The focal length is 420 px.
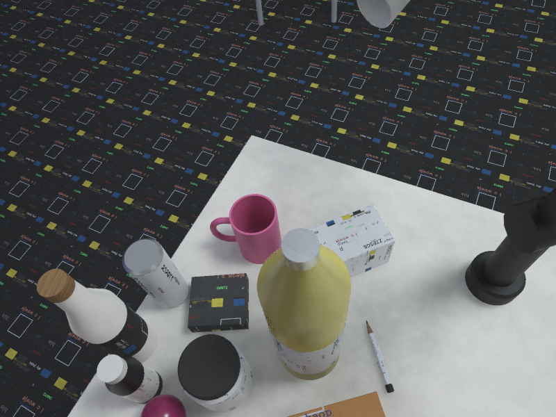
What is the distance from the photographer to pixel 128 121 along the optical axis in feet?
6.217

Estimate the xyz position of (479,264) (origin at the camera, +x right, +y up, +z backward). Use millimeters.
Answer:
(286, -79, -594)

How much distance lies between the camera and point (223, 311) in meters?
0.596

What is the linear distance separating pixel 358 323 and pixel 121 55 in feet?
6.721

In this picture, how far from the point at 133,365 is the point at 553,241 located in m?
0.493

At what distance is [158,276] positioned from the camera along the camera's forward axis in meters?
0.543

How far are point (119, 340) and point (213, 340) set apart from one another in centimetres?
11.6

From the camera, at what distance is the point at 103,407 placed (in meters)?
0.566

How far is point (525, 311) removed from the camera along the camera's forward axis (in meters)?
0.588

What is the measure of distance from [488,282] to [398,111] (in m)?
1.339

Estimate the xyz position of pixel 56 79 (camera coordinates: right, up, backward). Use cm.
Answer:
(-111.1, 64.7, -209.9)

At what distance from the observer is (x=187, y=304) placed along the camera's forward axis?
0.635 m

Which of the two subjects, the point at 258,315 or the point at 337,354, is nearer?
the point at 337,354

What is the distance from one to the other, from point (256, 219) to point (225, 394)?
0.902ft

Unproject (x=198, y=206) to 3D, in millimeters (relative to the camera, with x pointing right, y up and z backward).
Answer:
(-308, 9, -1616)

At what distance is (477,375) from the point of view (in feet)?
1.800

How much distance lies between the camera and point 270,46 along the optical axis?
2097 mm

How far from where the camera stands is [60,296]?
413mm

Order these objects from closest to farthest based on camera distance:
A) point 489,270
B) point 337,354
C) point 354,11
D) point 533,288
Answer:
point 337,354
point 489,270
point 533,288
point 354,11

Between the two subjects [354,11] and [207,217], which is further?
[354,11]

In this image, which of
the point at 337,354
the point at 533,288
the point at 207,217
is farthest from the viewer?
the point at 207,217

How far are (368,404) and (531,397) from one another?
216mm
